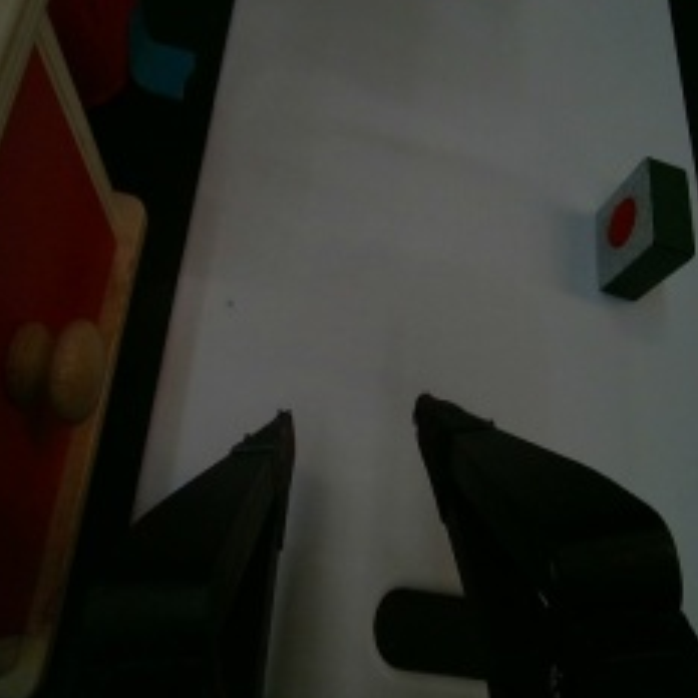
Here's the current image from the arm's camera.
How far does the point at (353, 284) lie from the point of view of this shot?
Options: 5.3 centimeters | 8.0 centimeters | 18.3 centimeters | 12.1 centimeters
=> 18.3 centimeters
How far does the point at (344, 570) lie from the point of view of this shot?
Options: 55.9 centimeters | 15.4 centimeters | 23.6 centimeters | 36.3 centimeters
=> 15.4 centimeters
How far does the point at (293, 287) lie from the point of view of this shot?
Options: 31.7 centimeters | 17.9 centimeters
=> 17.9 centimeters
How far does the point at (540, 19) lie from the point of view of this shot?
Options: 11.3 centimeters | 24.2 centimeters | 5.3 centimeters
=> 24.2 centimeters
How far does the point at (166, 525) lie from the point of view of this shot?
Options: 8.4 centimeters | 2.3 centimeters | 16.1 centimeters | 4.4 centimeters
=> 8.4 centimeters
